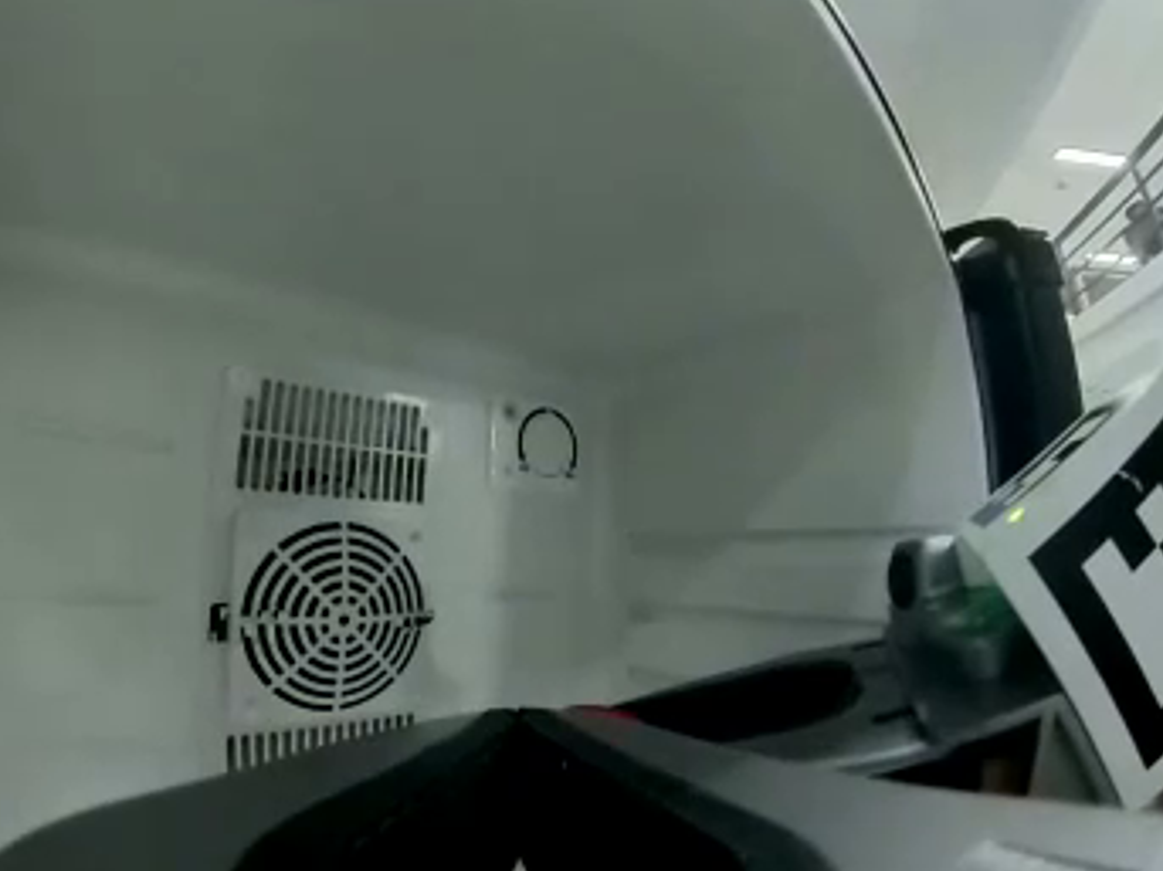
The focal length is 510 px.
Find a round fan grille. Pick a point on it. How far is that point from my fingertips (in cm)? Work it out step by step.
Where the fingertips would meet: pixel (545, 693), depth ≈ 11.0 cm
Round fan grille: pixel (337, 615), depth ≈ 20.3 cm
Forward = object depth − fingertip depth = 20.3 − 11.0 = 9.3 cm
Right of the fingertips ≈ -8.0 cm
Down from the fingertips ≈ 1.2 cm
Distance = √(forward² + right² + down²) = √(9.3² + (-8.0)² + 1.2²) = 12.3 cm
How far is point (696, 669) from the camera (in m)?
0.266
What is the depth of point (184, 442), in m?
0.184
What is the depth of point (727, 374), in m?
0.270
